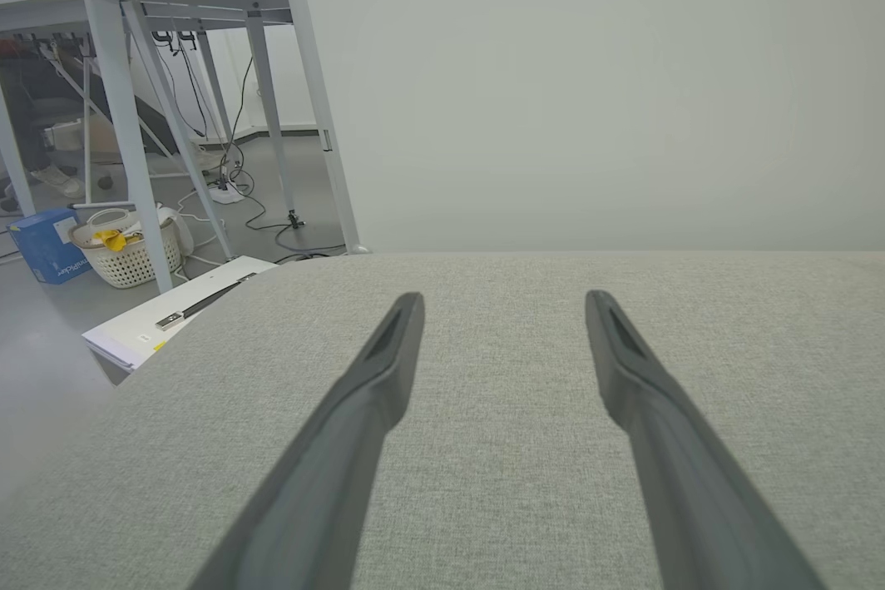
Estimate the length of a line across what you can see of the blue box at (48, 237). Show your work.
Real size ≈ 19.3 cm
Edge pixels: (39, 213), (64, 280)
Size in pixels = √((64 − 39)² + (280 − 213)²) = 72 px
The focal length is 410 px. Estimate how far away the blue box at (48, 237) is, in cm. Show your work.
Distance = focal length × real size / size in pixels = 410 × 19.3 / 72 = 109.9 cm
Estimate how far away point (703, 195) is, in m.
0.60
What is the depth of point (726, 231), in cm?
62.5
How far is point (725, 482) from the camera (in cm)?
6.0
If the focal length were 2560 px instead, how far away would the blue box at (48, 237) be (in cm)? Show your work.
Distance = focal length × real size / size in pixels = 2560 × 19.3 / 72 = 686.2 cm
